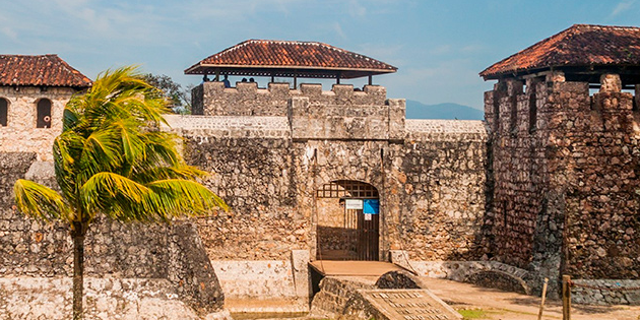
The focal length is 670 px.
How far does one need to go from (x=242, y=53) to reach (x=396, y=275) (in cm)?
1410

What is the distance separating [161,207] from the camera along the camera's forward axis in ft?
36.1

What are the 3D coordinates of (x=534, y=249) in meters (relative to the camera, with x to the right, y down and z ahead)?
(5.04, 2.09, 16.96)

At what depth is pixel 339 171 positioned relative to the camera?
18.0 meters

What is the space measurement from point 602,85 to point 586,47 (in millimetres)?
1234

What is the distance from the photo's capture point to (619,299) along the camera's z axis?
16.0 m

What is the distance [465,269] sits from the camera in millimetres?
18628

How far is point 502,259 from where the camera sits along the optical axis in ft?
60.7

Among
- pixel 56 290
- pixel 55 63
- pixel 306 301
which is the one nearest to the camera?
pixel 56 290

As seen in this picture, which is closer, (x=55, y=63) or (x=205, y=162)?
(x=205, y=162)

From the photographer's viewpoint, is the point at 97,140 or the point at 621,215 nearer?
the point at 97,140

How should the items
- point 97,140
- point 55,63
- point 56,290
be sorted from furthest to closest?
point 55,63, point 56,290, point 97,140

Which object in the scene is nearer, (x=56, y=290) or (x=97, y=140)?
(x=97, y=140)

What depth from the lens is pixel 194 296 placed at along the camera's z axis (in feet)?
46.8

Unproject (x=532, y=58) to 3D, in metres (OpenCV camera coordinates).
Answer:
(5.27, -2.59, 17.45)

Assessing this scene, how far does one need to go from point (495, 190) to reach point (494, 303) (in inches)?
155

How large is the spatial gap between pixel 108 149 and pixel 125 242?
15.7ft

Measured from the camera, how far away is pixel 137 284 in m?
14.4

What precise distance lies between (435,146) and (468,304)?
4668mm

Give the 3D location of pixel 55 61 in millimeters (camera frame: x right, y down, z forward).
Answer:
(-8727, -3226, 20917)

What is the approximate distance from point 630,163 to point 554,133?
180 centimetres

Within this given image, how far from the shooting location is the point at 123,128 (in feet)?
34.8

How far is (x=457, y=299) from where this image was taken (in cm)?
1605
